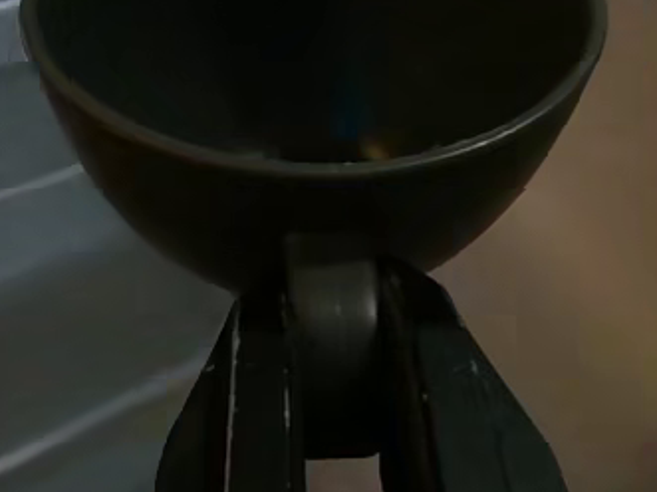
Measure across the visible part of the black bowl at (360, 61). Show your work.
Real span ~ 7.4 cm
Edge pixels: (51, 95), (602, 36)
Apparent span = sqrt((602 - 51)**2 + (95 - 36)**2) = 554 px
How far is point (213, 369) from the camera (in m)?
0.09
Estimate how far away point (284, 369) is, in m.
0.08
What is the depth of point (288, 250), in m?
0.10
